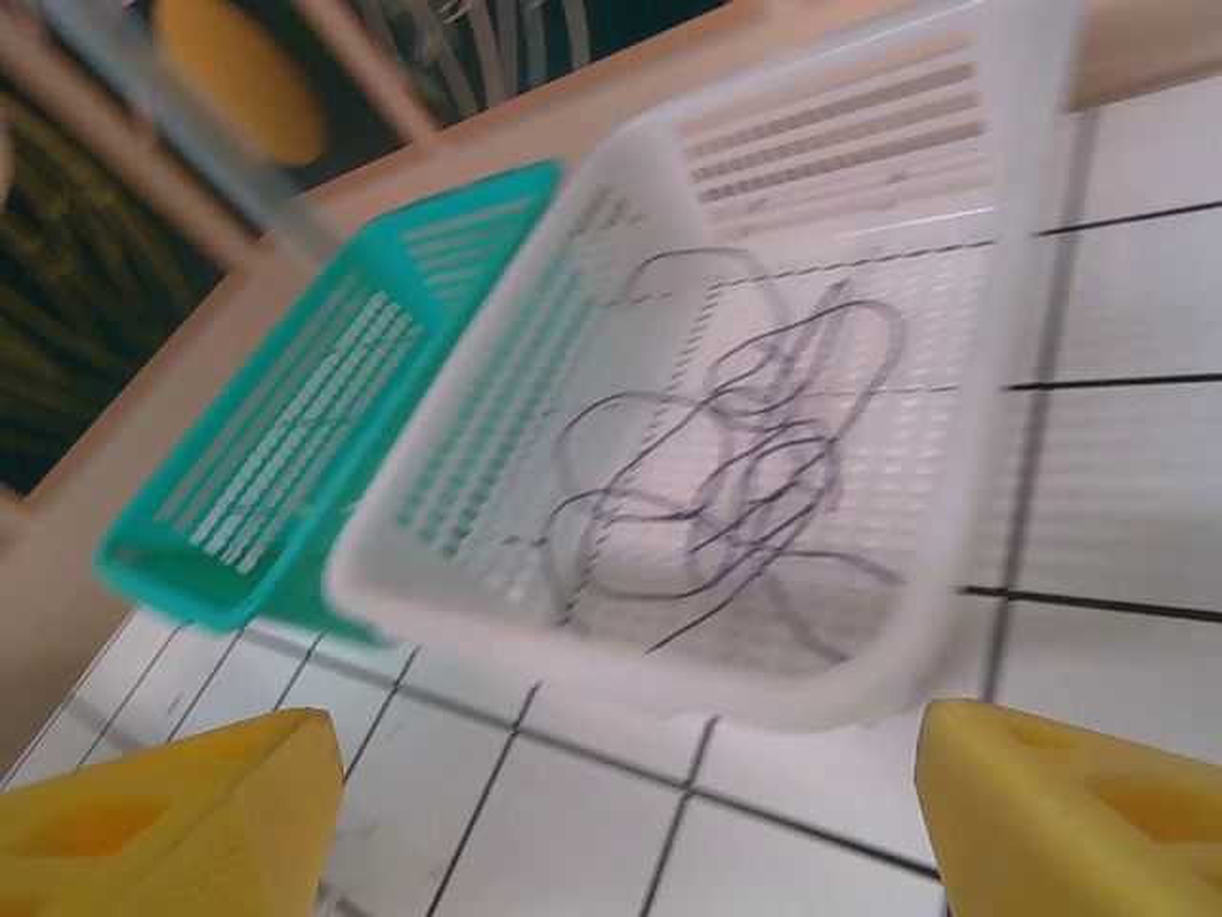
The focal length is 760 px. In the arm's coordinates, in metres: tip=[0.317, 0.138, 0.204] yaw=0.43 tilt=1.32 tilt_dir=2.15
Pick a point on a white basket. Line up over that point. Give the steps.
White basket: pixel (652, 497)
Going straight down, the gripper lands: below the image
Gap right in the image: about -0.082 m
Gap up in the image: about 0.236 m
Image right, in the arm's axes = (cos(yaw), sin(yaw)) = (cos(0.43), sin(0.43)) = (0.909, 0.417)
Image up, in the arm's axes = (-sin(yaw), cos(yaw)) = (-0.417, 0.909)
Move = gap right * image right + gap up * image up = -0.082 * (0.909, 0.417) + 0.236 * (-0.417, 0.909) = (-0.173, 0.180) m
New position = tip + move = (0.317, 0.138) + (-0.173, 0.180) = (0.144, 0.318) m
Distance to move = sqrt((-0.173)^2 + 0.180^2) = 0.250 m
Lined up before moving (within 0.02 m)? 0.250 >= 0.02, so no
